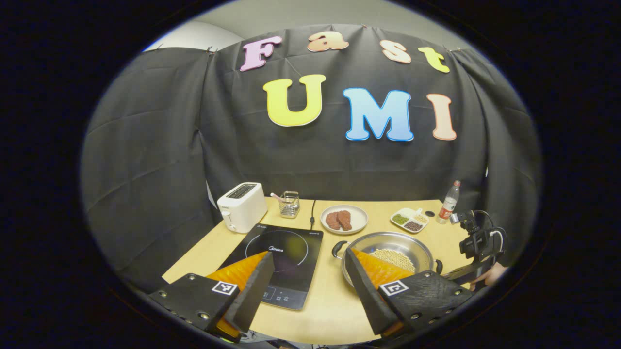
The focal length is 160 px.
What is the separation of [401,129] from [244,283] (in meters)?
0.91

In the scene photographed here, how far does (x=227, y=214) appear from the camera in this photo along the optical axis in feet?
1.85

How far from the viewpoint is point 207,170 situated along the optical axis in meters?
1.01

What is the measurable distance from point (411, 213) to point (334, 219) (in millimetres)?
397

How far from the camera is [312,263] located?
39.6 centimetres

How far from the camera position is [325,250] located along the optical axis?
1.659ft

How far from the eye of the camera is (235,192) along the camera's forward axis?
2.227 ft

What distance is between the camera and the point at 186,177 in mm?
770

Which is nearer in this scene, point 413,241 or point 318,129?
point 413,241

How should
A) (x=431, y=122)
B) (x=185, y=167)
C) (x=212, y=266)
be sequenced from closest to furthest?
(x=212, y=266), (x=431, y=122), (x=185, y=167)

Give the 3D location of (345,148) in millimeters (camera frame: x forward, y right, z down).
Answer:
(802, 187, -180)

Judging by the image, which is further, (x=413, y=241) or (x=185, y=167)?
(x=185, y=167)

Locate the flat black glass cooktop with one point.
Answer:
(286, 250)

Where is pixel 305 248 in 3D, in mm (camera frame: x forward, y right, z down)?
(466, -16, 267)

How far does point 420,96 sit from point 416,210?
74.2 cm

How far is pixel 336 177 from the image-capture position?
871mm

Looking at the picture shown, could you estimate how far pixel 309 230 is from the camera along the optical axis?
0.56 metres

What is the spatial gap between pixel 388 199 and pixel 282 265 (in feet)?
2.45
